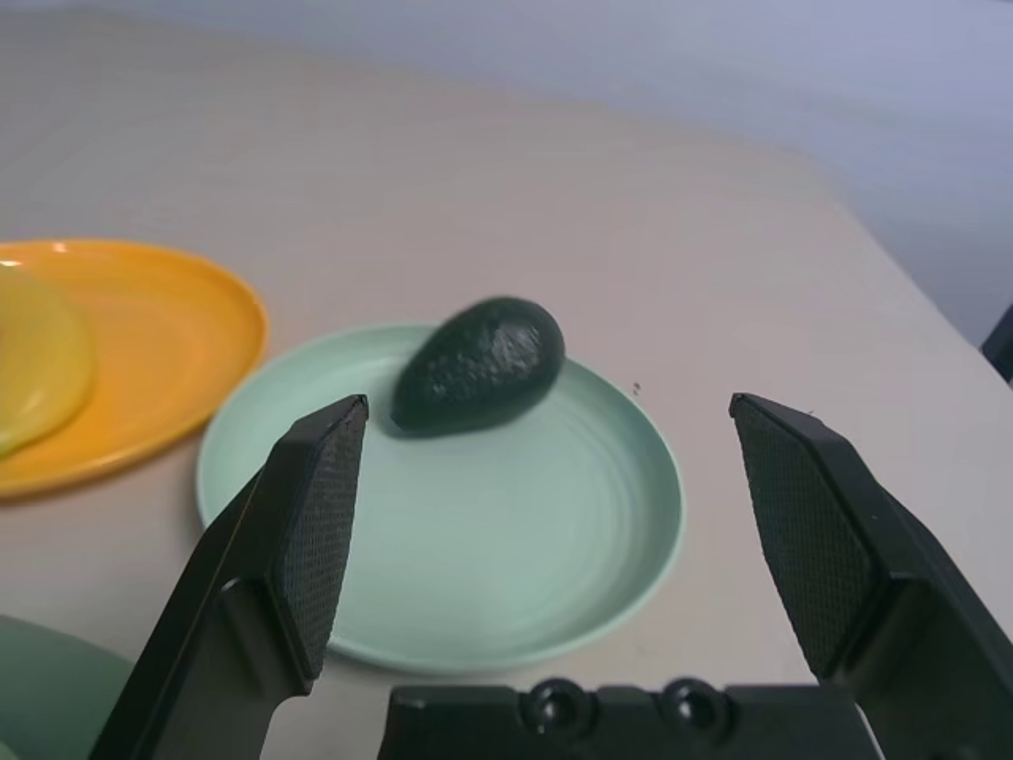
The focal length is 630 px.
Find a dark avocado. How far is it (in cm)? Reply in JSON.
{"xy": [474, 363], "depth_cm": 25.8}
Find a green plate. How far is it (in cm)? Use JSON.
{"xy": [538, 554], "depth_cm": 24.0}
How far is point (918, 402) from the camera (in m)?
0.369
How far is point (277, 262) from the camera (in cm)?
38.2
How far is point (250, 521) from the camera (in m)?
0.088
